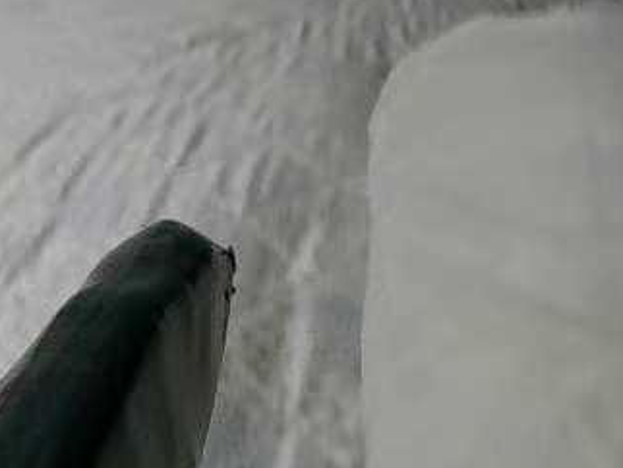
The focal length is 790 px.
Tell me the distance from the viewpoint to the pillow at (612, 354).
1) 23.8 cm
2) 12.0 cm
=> 1
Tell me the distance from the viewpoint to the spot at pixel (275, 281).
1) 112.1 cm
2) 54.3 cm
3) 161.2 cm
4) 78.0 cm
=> 2
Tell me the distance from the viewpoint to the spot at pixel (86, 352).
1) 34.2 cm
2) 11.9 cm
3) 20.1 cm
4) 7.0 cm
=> 4
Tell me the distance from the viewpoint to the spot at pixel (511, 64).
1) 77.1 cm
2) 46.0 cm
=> 2
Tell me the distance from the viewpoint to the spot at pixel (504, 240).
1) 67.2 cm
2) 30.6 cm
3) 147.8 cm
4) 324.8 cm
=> 2
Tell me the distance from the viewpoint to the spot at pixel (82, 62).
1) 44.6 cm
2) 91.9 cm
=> 2
